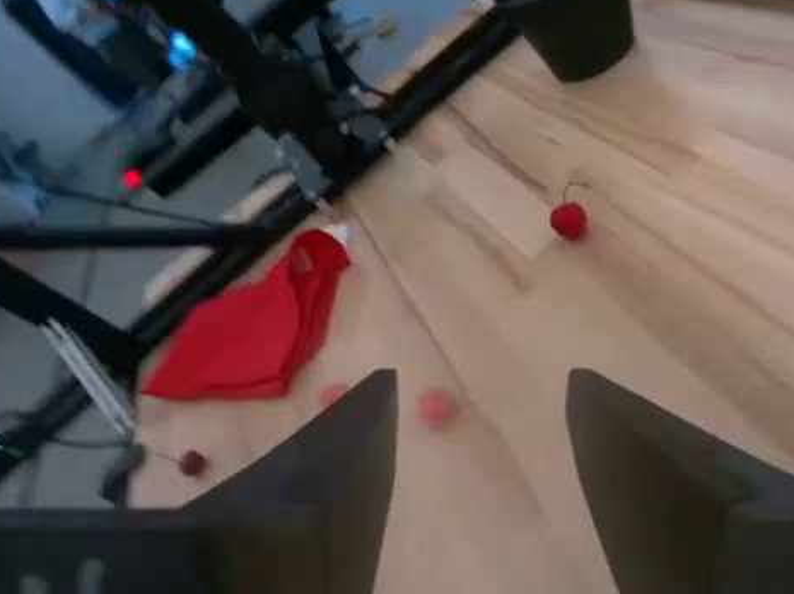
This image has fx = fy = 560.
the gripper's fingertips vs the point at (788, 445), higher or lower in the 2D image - higher
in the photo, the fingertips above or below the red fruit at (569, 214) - below
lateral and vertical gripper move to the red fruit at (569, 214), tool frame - right: 84 millimetres, then down: 32 millimetres
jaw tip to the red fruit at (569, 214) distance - 315 millimetres
